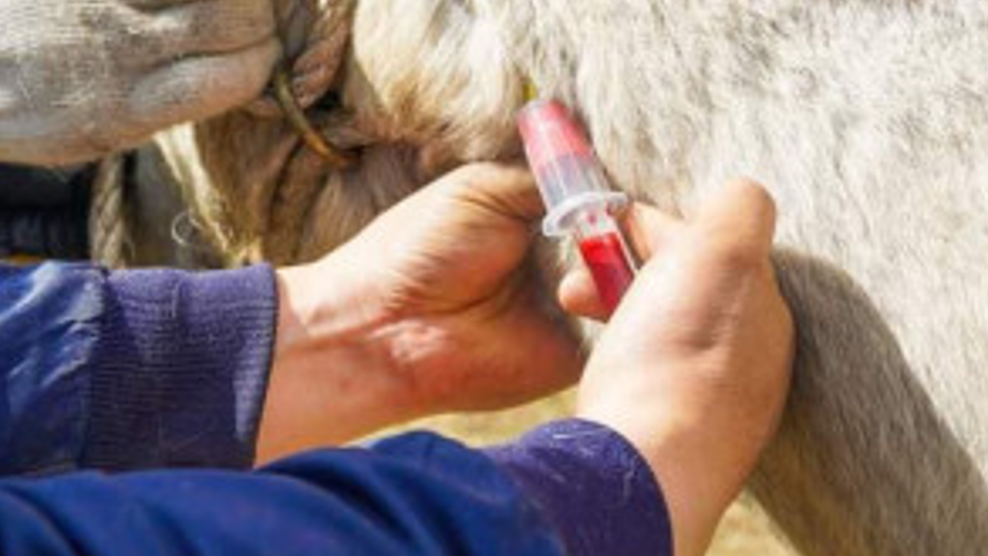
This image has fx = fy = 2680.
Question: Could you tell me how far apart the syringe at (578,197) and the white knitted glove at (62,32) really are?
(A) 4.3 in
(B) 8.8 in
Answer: B

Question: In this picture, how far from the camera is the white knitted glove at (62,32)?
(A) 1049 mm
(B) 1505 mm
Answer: A

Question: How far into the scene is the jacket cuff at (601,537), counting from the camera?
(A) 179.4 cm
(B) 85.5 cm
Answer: B

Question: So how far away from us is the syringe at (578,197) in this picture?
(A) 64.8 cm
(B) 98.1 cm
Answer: B

